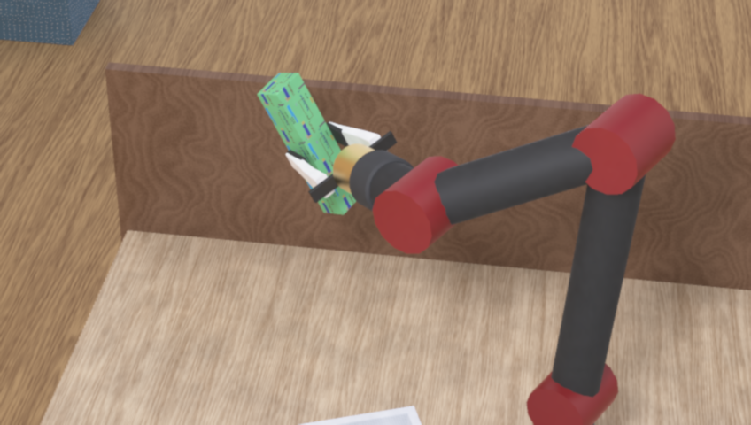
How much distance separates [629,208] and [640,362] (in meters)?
0.56

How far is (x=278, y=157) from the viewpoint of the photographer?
2300 millimetres

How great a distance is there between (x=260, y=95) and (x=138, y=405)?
18.97 inches

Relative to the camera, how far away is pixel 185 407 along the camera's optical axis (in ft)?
6.88

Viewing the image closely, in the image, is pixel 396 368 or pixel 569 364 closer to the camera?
pixel 569 364

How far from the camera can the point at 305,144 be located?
1.92 metres

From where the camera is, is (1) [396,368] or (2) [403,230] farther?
(1) [396,368]

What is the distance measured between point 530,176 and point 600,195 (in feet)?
0.26

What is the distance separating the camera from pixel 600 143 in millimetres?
1619

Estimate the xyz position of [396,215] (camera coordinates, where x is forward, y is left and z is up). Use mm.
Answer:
(1694, -23, -3)

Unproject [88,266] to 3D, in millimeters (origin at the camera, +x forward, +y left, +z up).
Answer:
(3845, 708, -132)

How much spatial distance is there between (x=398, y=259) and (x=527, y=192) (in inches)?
28.41

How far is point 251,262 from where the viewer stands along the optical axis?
235.9 cm

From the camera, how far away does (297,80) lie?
190.4 cm

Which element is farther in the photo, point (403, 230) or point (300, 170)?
point (300, 170)

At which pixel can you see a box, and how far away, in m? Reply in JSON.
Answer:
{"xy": [305, 131], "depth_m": 1.919}

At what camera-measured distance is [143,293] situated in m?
2.29

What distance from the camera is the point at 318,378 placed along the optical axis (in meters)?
2.15
